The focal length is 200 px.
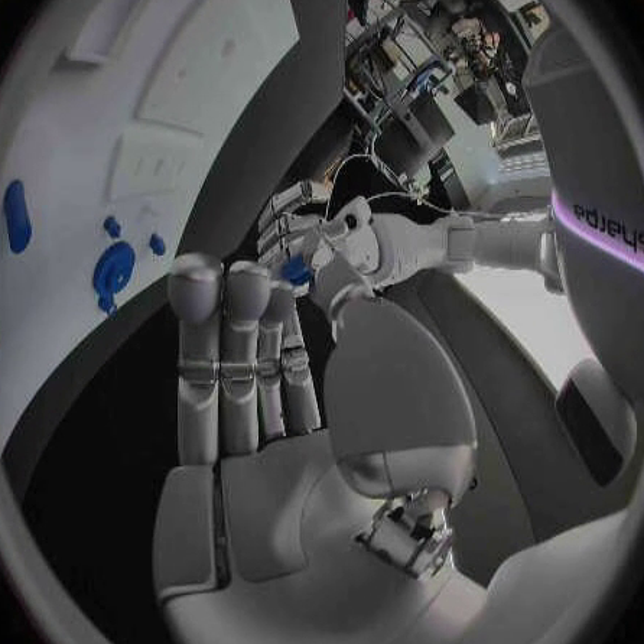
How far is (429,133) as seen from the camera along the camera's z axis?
0.839 metres

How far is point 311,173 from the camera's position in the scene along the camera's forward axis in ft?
3.961

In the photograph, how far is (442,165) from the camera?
2.324 m

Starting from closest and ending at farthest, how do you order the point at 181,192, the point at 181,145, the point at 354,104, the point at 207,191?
1. the point at 181,145
2. the point at 181,192
3. the point at 207,191
4. the point at 354,104

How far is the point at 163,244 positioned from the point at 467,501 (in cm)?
192.0

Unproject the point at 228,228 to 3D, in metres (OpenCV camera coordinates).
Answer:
(-0.266, -0.214, 0.495)

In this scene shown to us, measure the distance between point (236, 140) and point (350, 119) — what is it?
3.987 feet

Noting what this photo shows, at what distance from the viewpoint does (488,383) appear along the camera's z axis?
123.1 centimetres

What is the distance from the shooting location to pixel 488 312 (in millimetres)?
1381

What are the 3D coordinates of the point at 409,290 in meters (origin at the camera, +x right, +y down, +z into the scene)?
(1.238, -0.353, 2.589)

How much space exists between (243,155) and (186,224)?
5.66 inches

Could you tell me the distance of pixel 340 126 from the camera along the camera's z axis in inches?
41.27

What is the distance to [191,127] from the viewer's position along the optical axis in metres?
0.139

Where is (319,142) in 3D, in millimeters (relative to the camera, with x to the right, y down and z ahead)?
(-12, -965, 1094)

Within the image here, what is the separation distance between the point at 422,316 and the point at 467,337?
2.143 feet

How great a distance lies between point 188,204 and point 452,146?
325.2cm

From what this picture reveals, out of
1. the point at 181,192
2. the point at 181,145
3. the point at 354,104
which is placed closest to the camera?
the point at 181,145

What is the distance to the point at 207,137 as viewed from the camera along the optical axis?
0.574 feet

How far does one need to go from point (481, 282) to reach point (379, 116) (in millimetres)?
1560

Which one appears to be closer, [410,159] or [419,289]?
[410,159]

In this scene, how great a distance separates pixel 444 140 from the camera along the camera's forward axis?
2.802 ft

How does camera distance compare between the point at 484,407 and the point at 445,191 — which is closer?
the point at 484,407
